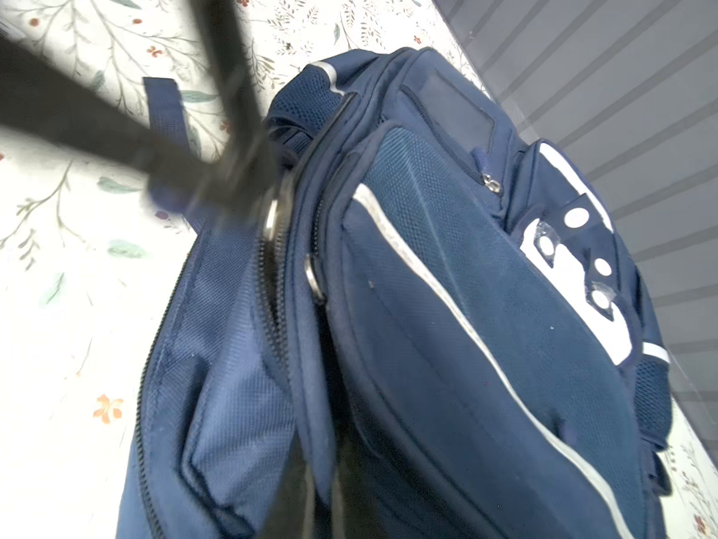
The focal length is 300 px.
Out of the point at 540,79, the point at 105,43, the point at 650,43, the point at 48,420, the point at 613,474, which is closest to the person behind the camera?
the point at 48,420

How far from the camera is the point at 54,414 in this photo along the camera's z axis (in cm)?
14.1

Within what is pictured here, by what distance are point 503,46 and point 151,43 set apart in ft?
1.618

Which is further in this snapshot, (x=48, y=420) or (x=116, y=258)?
(x=116, y=258)

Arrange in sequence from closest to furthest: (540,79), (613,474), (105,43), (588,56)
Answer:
1. (613,474)
2. (105,43)
3. (588,56)
4. (540,79)

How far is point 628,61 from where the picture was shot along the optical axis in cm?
39.5

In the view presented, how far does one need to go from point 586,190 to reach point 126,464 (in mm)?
406

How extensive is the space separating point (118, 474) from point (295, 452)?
142 mm

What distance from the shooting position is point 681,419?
0.398 m

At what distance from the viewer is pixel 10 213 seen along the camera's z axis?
0.515ft

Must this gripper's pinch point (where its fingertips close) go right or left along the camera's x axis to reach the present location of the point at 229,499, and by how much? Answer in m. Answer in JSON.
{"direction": "left", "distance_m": 0.026}

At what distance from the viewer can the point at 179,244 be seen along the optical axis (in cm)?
19.7

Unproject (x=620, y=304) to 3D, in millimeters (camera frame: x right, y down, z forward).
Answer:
(206, 25, 268)

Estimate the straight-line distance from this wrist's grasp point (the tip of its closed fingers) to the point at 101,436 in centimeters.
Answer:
14.1

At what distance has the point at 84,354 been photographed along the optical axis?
0.155 meters

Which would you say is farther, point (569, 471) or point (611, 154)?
point (611, 154)

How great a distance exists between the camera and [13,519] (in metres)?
0.124

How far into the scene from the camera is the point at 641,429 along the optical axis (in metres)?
0.227

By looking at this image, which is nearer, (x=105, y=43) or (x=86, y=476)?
(x=86, y=476)

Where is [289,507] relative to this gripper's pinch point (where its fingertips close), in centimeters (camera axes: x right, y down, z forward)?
(-0.2, -0.3, -3.3)

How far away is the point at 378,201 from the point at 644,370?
261mm

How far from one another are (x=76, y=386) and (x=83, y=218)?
97mm

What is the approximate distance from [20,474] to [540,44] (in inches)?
25.94

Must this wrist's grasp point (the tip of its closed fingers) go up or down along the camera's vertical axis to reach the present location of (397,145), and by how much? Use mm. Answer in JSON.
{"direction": "up", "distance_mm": 101}

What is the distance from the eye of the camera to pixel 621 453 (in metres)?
0.174

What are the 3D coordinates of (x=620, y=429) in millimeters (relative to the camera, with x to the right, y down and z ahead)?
(138, 80, 181)

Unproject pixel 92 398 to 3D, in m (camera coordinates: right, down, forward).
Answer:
(-0.146, 0.066, 0.151)
